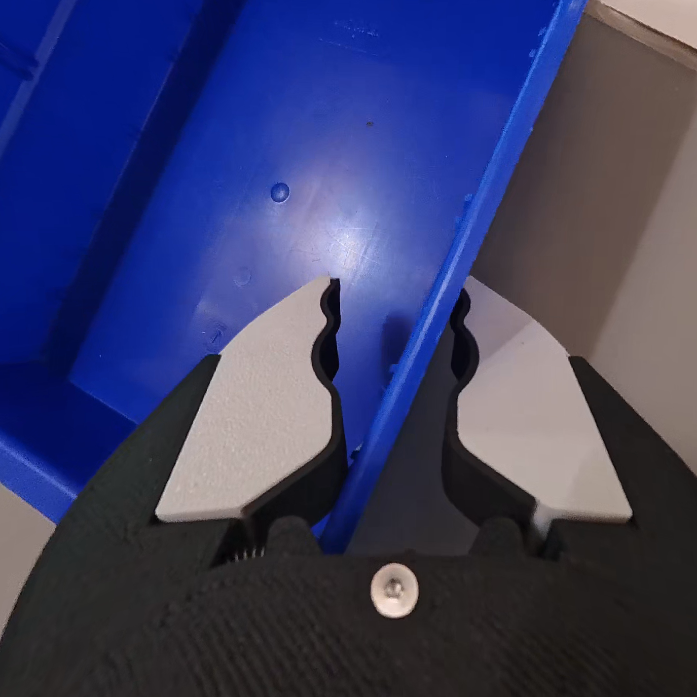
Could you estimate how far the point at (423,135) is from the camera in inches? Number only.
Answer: 6.8
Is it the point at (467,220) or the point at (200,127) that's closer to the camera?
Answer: point at (467,220)
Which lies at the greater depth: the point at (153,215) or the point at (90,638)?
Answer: point at (153,215)
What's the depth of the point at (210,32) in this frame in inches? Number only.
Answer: 8.0
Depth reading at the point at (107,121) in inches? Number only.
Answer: 7.9
